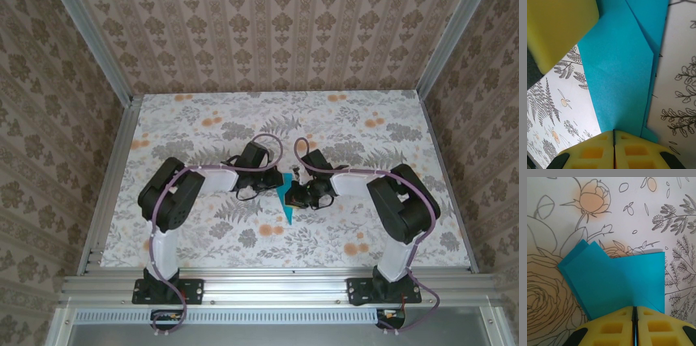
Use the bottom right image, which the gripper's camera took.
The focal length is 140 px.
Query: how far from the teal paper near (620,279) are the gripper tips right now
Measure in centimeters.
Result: My estimate: 2.7 cm.
